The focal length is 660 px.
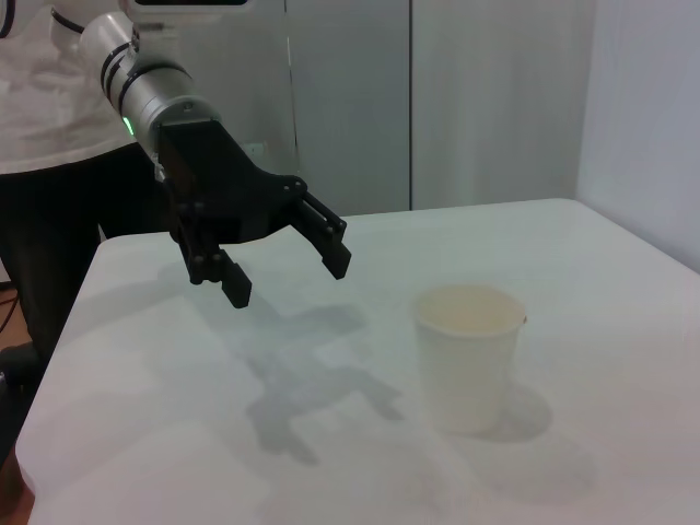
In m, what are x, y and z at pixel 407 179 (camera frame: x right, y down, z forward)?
(0.155, -0.263, 2.056)

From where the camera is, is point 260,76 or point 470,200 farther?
point 260,76

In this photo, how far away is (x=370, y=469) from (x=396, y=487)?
22 millimetres

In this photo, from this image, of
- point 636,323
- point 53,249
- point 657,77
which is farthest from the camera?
point 53,249

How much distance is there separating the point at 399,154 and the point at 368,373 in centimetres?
156.4

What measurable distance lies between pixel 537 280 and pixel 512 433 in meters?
0.251

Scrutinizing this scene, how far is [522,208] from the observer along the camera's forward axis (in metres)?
0.869

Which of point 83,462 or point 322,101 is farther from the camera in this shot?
point 322,101

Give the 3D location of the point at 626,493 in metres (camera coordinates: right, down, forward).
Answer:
(0.162, 0.138, 0.403)

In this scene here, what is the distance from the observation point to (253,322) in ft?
1.964

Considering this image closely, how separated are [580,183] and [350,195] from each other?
1235 millimetres

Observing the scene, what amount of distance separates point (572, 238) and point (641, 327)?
20.2 centimetres

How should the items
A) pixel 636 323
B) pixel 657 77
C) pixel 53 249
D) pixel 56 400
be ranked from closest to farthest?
pixel 56 400
pixel 636 323
pixel 657 77
pixel 53 249

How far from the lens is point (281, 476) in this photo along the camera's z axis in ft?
1.368

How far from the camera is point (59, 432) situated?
1.507ft

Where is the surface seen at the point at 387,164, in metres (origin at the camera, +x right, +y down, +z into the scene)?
(0.093, -0.307, 2.033)

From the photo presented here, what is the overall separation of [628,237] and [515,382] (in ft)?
1.126

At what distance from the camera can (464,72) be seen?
4.431 feet

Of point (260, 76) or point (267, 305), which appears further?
point (260, 76)

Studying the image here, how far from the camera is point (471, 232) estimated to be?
79.3cm

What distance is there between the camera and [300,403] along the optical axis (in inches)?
19.18

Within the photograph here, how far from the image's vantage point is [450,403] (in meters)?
0.454

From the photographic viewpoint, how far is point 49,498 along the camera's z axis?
403 mm
